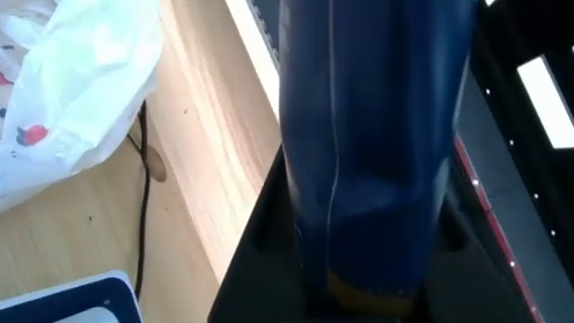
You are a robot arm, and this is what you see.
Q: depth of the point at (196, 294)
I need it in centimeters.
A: It's about 40.7 cm away.
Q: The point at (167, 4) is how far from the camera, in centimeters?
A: Roughly 49.2 cm.
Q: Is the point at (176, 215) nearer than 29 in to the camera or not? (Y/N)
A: Y.
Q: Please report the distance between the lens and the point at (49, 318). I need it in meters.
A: About 0.168 m.
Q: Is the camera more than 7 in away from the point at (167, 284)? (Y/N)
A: Y.
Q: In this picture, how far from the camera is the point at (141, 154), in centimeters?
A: Close to 43.4 cm.
